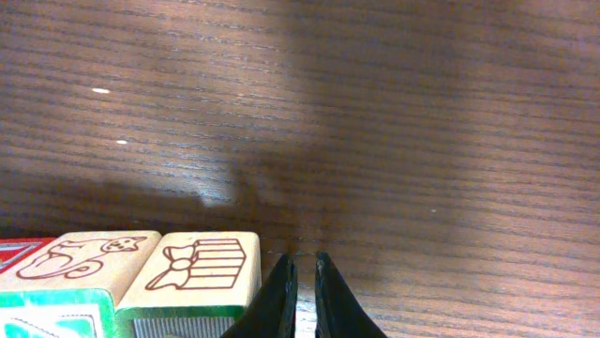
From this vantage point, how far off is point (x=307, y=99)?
0.100 m.

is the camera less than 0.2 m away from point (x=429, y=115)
Yes.

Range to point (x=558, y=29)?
0.101 m.

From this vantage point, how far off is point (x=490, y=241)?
0.103 m.

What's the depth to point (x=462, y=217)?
0.103 m.

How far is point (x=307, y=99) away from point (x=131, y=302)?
0.073 m.

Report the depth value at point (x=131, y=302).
0.065 m.

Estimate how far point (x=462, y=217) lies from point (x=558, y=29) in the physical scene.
0.070 m.

